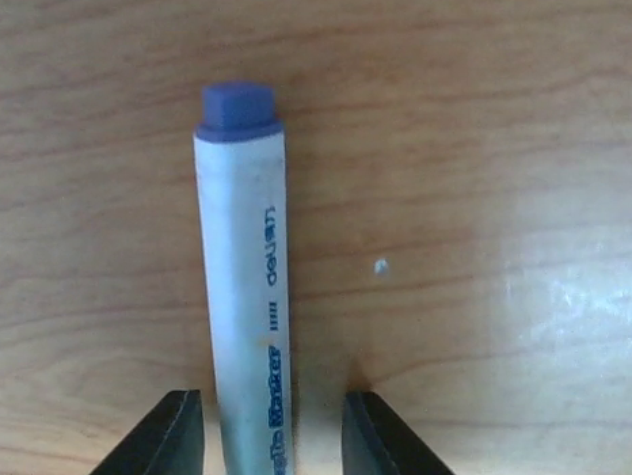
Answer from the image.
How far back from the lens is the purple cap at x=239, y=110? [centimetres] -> Somewhere near 7.5 centimetres.
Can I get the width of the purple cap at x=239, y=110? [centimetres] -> That'd be about 1.0 centimetres.
